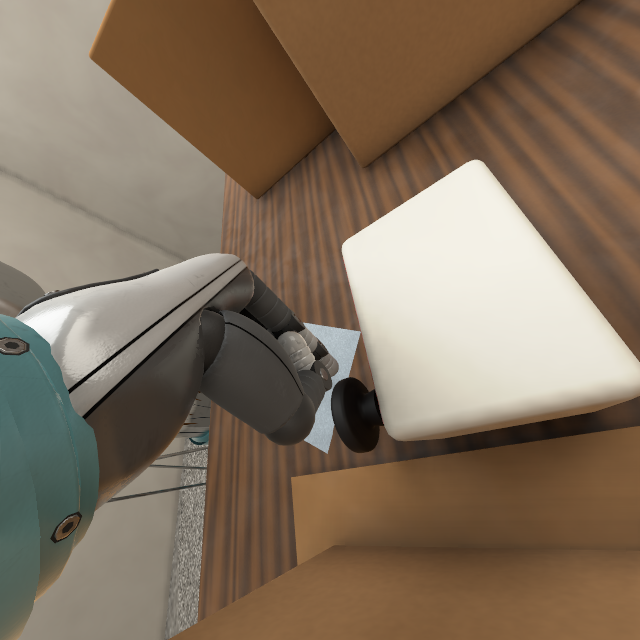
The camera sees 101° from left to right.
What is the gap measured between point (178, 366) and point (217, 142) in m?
0.46

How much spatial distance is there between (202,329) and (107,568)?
1.88m

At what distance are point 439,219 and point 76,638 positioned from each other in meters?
1.96

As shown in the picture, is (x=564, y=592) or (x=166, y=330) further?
(x=564, y=592)

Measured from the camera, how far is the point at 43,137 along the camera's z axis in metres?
1.39

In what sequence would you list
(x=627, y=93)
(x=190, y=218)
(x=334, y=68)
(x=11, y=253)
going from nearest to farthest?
(x=627, y=93) → (x=334, y=68) → (x=11, y=253) → (x=190, y=218)

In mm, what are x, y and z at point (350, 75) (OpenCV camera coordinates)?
(30, -238, 254)

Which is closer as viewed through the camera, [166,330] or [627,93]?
[166,330]

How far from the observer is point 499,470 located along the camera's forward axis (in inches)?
6.39

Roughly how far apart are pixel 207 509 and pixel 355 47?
0.51 meters

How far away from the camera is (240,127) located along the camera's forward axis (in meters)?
0.39

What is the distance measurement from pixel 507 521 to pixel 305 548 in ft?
0.52

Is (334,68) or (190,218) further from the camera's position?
(190,218)

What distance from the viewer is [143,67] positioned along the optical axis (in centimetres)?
32.1

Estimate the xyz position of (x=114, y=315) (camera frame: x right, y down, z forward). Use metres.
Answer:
(-0.046, -0.001, 0.058)

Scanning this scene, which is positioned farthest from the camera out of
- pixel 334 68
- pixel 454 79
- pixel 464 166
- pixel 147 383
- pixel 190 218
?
pixel 190 218

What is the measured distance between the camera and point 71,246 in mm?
1626

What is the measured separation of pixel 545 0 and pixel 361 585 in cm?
46.1

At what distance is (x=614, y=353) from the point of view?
0.301 feet

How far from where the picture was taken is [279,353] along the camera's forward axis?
9.3 centimetres

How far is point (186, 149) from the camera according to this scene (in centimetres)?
153.8

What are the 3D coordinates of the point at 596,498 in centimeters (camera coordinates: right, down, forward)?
(14.4, 9.3, 13.6)

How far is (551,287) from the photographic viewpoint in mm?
108
